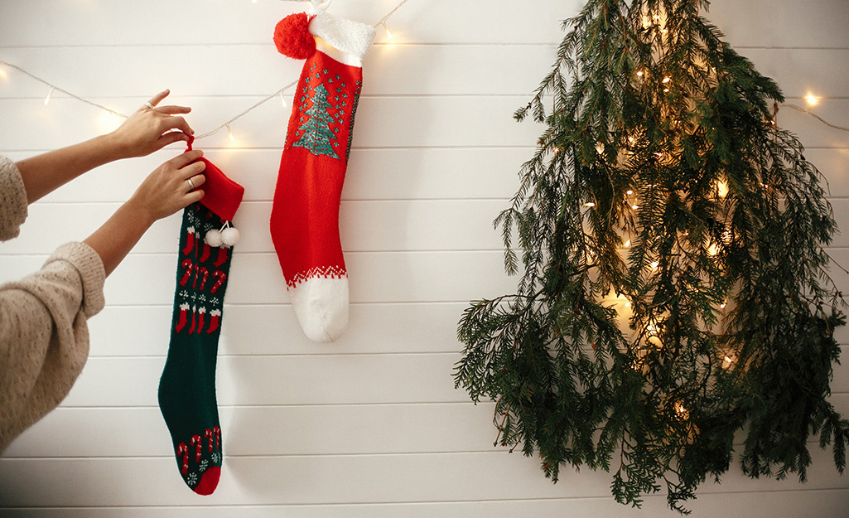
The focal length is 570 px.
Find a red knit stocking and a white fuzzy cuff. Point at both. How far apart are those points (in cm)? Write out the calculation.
Red knit stocking: pixel (316, 171), depth ≈ 89.2 cm
White fuzzy cuff: pixel (343, 34), depth ≈ 89.6 cm
Gap across the image ≈ 22.0 cm
Depth gap = 89.6 − 89.2 = 0.4 cm
Distance = √(gap across the image² + depth gap²) = √(22.0² + 0.4²) = 22.0 cm
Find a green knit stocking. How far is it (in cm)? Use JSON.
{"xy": [197, 350], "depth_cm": 89.0}
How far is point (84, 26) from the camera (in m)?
0.94
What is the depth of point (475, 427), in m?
0.97
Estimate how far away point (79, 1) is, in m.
0.94
